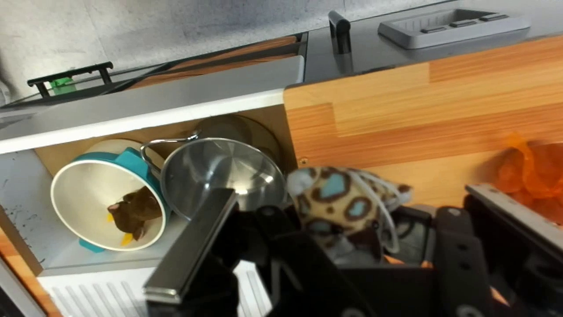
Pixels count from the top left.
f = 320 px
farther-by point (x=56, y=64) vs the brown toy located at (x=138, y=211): 20 inches.
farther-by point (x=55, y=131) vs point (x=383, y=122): 3 inches.
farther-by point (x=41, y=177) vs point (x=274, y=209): 11 inches.
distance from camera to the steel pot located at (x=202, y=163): 15 inches.
